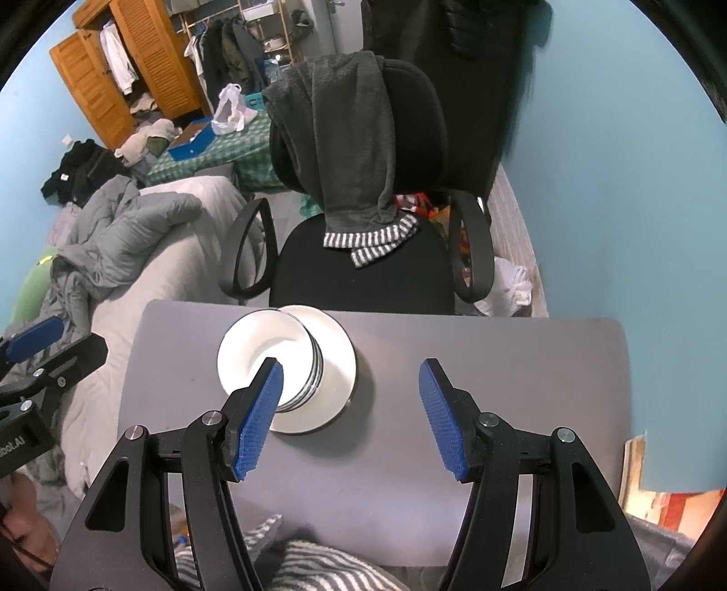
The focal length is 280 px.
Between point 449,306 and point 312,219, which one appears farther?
point 312,219

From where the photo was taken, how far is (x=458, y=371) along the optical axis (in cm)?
35.2

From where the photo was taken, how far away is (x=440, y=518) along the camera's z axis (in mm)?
265

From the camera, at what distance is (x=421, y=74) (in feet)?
1.460

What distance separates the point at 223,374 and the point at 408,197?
1.062 meters

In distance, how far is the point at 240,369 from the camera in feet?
0.908

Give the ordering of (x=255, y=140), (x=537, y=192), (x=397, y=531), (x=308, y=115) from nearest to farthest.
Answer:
(x=397, y=531), (x=308, y=115), (x=537, y=192), (x=255, y=140)

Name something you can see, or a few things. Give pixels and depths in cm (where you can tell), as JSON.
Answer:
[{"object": "bowls", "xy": [258, 351]}, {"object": "plate", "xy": [339, 364], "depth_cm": 33.7}]

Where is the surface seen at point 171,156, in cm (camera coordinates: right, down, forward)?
(-108.7, -83.1, 126.2)

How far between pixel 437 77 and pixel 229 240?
752 mm

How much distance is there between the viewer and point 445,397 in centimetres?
9.0

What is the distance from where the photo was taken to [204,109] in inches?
60.93

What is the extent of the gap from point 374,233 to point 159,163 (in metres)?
1.592

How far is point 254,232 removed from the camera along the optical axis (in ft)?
4.166

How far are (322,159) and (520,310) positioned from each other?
0.737m

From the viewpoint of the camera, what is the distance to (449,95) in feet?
2.193

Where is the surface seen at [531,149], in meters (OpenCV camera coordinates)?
(0.537, -0.433, 0.624)

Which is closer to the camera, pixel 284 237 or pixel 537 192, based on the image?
pixel 537 192
